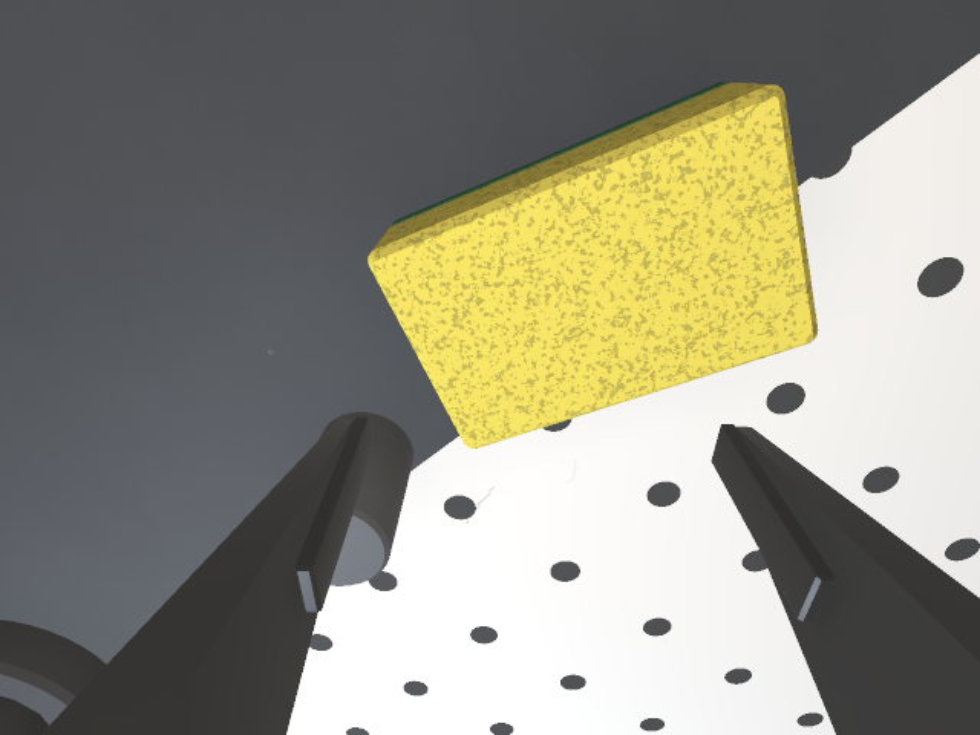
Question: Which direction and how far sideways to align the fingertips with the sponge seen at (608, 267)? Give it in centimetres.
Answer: Right 1.7 cm.

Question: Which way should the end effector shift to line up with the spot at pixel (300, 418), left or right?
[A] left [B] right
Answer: A

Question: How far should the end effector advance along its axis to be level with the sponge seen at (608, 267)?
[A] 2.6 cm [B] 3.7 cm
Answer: B

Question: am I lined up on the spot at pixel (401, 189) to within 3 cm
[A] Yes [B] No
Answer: B

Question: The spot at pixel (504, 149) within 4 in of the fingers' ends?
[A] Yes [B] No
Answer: A

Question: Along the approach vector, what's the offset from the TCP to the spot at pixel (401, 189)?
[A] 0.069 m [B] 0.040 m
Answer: A

